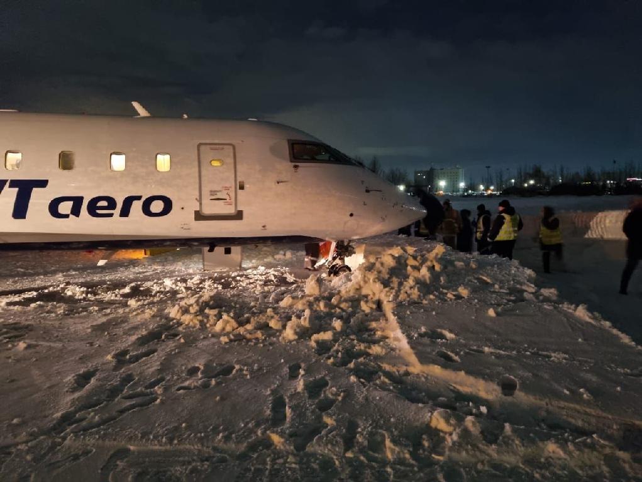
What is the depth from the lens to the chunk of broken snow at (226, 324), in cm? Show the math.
Edge pixels: (214, 326), (238, 326)
Physical size parallel to the image plane ≈ 33.5 cm
Size in the image = 238 - 214 = 24 px
Focal length ≈ 410 px
Depth = focal length · physical size / size in the image = 410 · 33.5 / 24 = 572.3 cm
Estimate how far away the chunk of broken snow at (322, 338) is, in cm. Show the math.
Edge pixels: (310, 340), (333, 335)
Physical size parallel to the image plane ≈ 29.3 cm
Size in the image = √((333 - 310)² + (340 - 335)²) = 24 px
Depth = focal length · physical size / size in the image = 410 · 29.3 / 24 = 500.5 cm
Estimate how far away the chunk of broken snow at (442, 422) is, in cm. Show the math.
Edge pixels: (429, 422), (455, 422)
Physical size parallel to the image plane ≈ 20.6 cm
Size in the image = 455 - 429 = 26 px
Depth = focal length · physical size / size in the image = 410 · 20.6 / 26 = 324.8 cm
